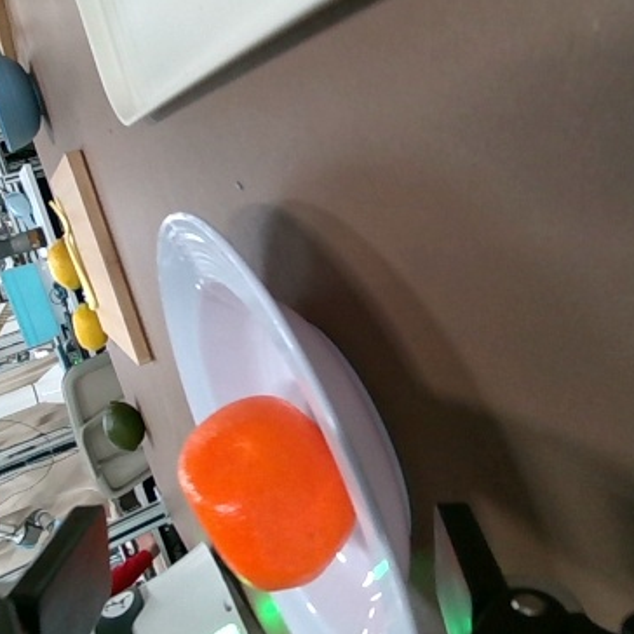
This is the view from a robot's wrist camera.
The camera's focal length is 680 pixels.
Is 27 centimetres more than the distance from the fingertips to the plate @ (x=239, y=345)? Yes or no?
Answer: yes
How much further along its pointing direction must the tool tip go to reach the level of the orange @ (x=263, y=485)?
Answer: The orange @ (x=263, y=485) is 0.04 metres ahead.
